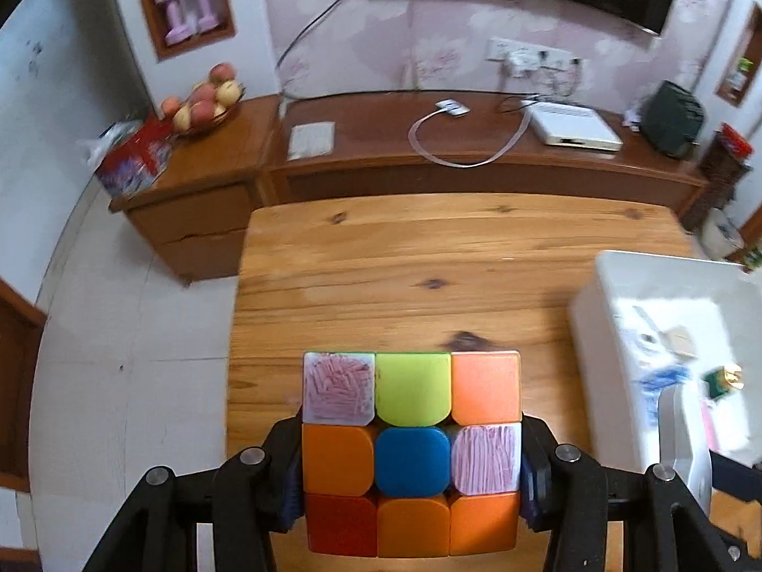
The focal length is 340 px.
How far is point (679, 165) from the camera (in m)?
1.019
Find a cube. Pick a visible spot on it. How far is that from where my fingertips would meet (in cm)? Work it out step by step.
Where the fingertips would meet: pixel (406, 390), depth: about 13.1 cm
Cube: pixel (413, 384), depth: about 7.9 cm
Ahead = object depth - fingertip depth = 7.9 - 13.1 = -5.2 cm
Right of the fingertips: about 0.2 cm
Down from the fingertips: about -1.5 cm
Total distance = sqrt(ahead^2 + right^2 + down^2) = sqrt((-5.2)^2 + 0.2^2 + (-1.5)^2) = 5.4 cm
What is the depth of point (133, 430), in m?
0.813
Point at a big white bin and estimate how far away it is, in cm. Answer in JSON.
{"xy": [696, 282], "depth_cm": 32.0}
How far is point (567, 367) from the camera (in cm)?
31.1
